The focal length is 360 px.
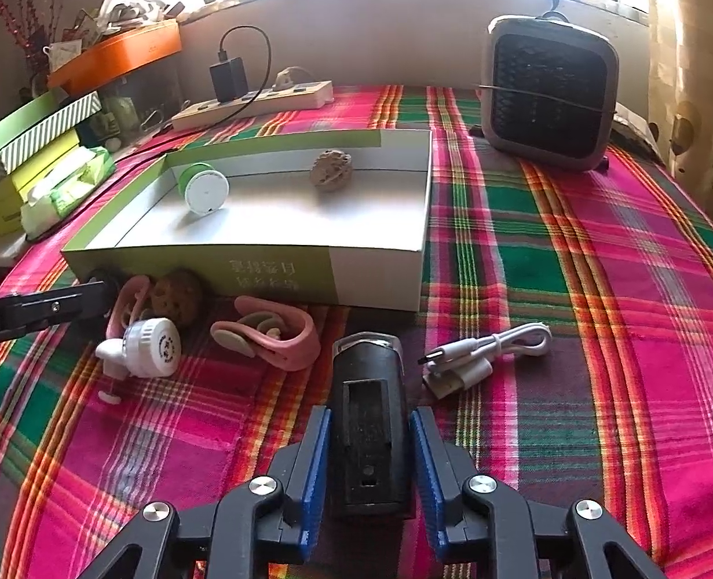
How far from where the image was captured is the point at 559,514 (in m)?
0.060

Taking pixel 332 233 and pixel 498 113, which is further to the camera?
pixel 498 113

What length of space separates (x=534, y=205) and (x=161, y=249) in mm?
234

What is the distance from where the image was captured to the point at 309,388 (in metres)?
0.140

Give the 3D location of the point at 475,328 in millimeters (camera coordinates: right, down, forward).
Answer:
(53, 17, 153)

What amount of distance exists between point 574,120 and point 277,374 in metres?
0.284

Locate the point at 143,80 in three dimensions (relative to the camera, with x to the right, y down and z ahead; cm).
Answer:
(-39.1, -40.0, 49.1)

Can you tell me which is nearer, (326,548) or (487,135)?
(326,548)

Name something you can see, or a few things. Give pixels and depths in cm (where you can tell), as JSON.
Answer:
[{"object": "white cable", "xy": [486, 354]}, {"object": "white round cap", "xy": [150, 347], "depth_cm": 13.3}, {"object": "grey fan heater", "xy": [550, 95], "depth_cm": 22.5}, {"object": "power strip", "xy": [253, 104], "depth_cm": 44.5}, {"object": "brown ball", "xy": [175, 296], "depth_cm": 15.6}, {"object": "tissue pack", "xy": [69, 190]}]

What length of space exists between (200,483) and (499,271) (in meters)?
0.172

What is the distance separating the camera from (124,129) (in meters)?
0.505

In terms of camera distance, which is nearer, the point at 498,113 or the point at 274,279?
the point at 274,279

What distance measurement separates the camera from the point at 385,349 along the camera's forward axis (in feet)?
0.411

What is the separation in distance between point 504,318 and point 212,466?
0.465ft

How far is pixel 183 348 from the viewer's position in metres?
0.162

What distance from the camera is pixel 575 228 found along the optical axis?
0.659ft

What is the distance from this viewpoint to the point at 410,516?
0.298 ft

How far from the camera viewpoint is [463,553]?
5.8cm
